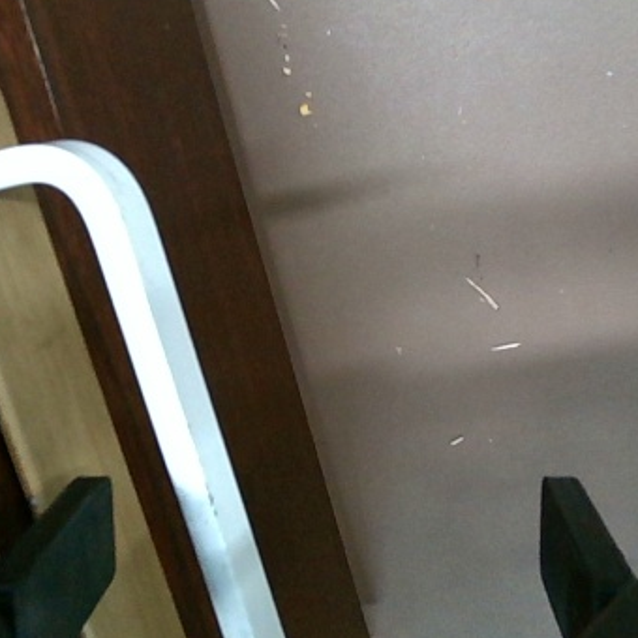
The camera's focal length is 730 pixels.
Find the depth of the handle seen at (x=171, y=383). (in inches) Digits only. 5.7
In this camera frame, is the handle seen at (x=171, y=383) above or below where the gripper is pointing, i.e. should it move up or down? up
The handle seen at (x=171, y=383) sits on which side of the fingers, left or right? left
